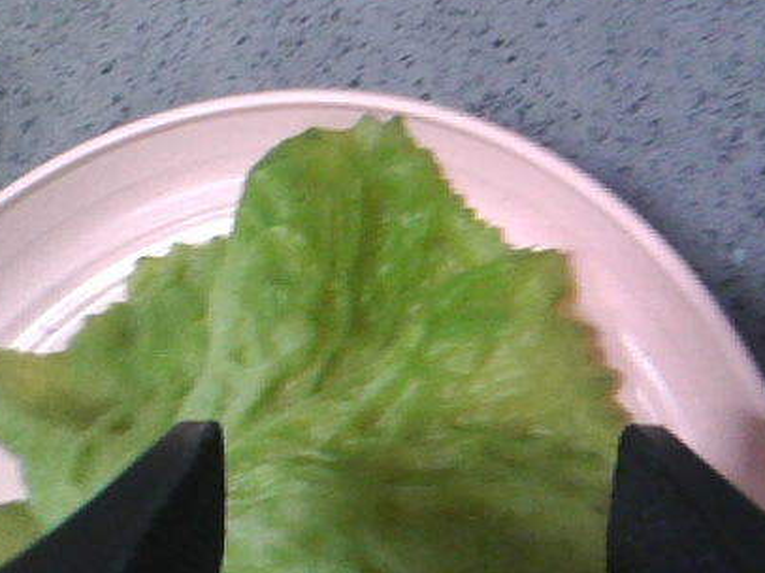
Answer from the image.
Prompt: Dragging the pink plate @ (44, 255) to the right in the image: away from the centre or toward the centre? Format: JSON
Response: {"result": "toward the centre"}

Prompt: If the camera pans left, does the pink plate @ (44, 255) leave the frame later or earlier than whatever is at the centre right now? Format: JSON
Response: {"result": "later"}

